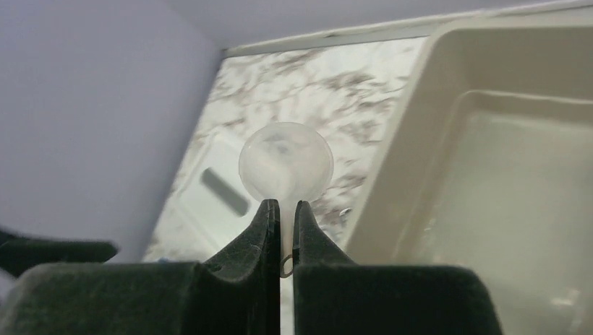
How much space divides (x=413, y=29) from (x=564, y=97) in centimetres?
25.5

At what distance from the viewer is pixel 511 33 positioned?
0.27 meters

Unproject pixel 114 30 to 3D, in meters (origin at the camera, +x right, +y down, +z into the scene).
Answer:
(-0.379, -0.286, 0.654)

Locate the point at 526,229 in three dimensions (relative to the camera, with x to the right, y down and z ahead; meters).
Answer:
(0.243, 0.066, 0.324)

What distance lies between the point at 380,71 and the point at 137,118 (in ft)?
1.77

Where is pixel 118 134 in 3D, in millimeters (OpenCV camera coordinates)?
(-389, -72, 686)

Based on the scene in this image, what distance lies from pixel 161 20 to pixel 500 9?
675 millimetres

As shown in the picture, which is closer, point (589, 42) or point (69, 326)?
point (69, 326)

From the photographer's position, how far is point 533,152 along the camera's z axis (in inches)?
13.53

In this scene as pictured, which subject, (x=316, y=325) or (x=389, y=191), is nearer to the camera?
(x=316, y=325)

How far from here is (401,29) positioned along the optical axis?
51.2cm

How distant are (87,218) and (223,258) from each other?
725 millimetres

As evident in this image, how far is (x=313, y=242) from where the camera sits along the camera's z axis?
0.09 metres

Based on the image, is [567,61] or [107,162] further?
[107,162]

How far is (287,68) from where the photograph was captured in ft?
2.12

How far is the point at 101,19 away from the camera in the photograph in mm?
634

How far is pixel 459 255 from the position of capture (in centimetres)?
35.2

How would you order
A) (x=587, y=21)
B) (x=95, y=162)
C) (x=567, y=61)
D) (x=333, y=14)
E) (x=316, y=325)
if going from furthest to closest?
(x=95, y=162) > (x=333, y=14) > (x=567, y=61) > (x=587, y=21) > (x=316, y=325)

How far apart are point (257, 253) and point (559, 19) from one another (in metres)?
0.30

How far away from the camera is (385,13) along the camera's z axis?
0.52 m

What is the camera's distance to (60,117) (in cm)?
60.5

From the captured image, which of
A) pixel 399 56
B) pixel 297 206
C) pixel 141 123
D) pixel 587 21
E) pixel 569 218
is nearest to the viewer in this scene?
pixel 297 206

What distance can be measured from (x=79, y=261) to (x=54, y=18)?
0.54 meters
